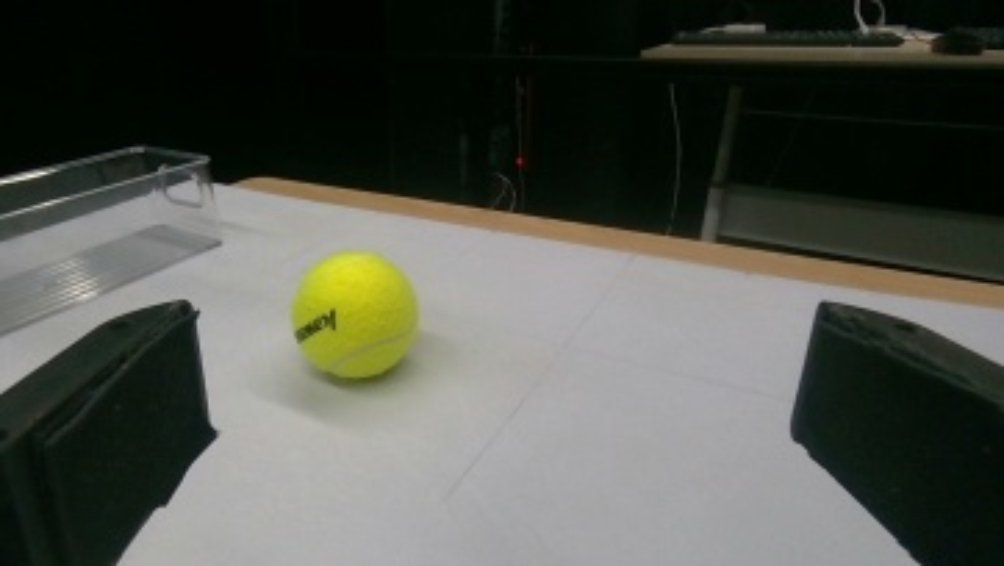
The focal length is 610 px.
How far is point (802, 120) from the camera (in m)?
1.488
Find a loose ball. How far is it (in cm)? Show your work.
Pixel: (356, 312)
Endpoints: (355, 251), (355, 378)
Size in pixels = 378 − 251 = 127 px
Real size ≈ 6.3 cm
Depth = focal length × real size ÷ size in pixels = 610 × 6.3 ÷ 127 = 30.3 cm
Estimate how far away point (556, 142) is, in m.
1.815
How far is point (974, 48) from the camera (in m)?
1.002
